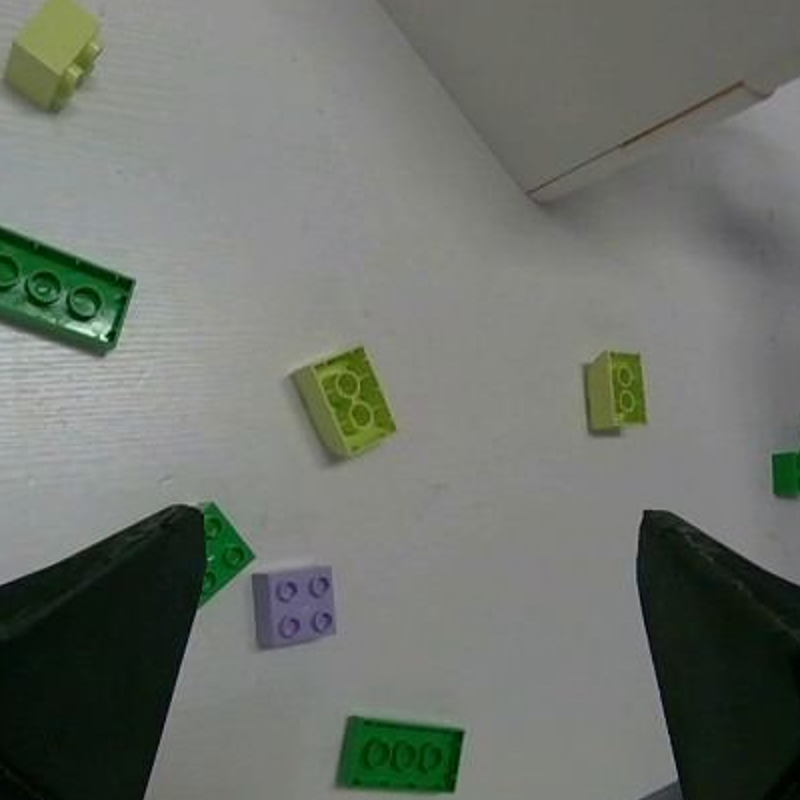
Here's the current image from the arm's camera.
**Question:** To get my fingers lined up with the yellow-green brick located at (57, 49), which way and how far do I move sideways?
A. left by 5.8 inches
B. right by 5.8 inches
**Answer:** A.

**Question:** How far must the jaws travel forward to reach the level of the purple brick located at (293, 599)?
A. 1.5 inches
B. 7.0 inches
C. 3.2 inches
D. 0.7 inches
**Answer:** C.

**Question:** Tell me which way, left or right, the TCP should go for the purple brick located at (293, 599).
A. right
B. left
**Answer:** B.

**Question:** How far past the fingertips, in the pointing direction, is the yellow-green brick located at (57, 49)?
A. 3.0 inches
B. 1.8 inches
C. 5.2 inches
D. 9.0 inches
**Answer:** D.

